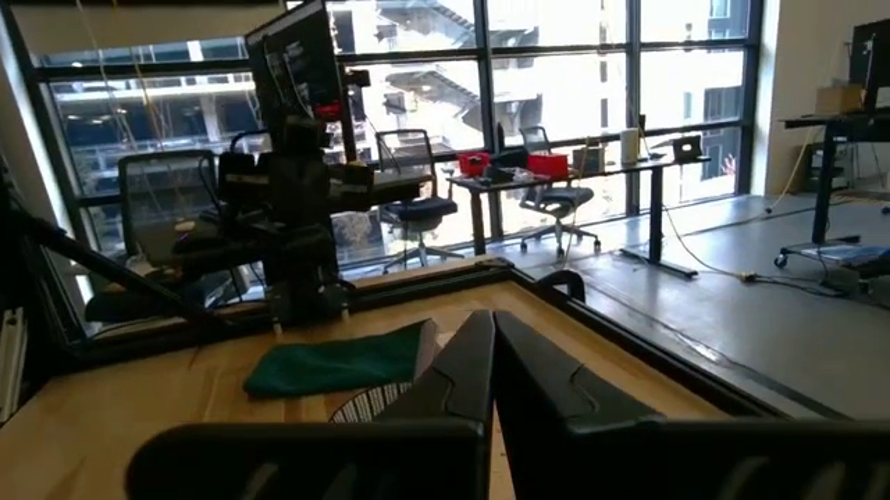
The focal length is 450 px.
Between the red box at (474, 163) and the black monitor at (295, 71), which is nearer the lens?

black monitor

